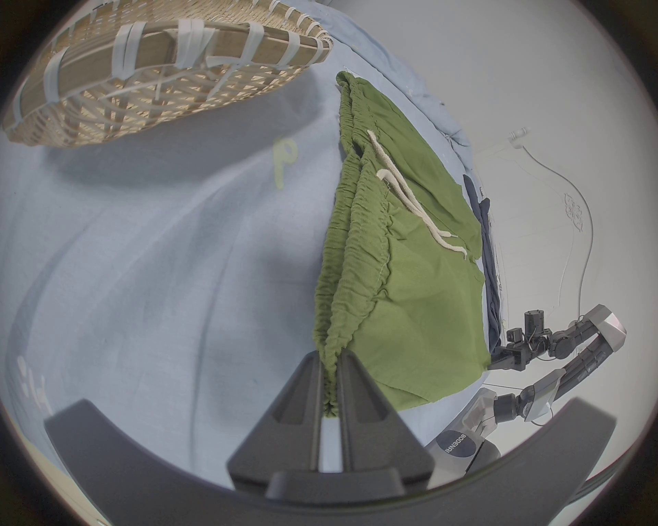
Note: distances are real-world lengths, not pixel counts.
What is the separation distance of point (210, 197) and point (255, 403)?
12.5 cm

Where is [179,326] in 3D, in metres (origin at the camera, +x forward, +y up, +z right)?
(0.071, -0.032, -0.076)

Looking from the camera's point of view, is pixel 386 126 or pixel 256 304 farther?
pixel 386 126

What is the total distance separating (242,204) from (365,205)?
3.09 inches

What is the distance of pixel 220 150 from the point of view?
0.096 metres

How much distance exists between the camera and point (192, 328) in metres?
0.075

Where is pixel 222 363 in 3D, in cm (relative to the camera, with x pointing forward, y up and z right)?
(7.9, -5.4, -5.7)

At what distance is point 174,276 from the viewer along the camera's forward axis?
74 mm

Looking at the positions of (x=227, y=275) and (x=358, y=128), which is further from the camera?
(x=358, y=128)

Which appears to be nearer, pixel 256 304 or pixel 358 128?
pixel 256 304

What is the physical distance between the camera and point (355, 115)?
0.150 meters

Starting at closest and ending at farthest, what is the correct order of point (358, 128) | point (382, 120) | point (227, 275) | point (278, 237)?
point (227, 275), point (278, 237), point (358, 128), point (382, 120)

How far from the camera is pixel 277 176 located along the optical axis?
118 millimetres

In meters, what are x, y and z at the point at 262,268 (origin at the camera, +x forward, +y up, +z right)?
(0.102, -0.003, -0.039)

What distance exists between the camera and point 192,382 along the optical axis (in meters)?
0.068

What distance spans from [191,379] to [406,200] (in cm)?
20.6

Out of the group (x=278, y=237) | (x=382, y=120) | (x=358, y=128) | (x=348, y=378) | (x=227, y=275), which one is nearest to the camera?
(x=348, y=378)

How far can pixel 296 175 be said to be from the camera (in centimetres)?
12.7

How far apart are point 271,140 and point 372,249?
0.115 metres

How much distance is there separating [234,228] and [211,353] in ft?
0.232

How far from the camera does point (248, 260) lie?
98 mm

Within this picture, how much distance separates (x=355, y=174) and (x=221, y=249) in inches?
4.35

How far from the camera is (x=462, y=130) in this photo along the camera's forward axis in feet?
2.044
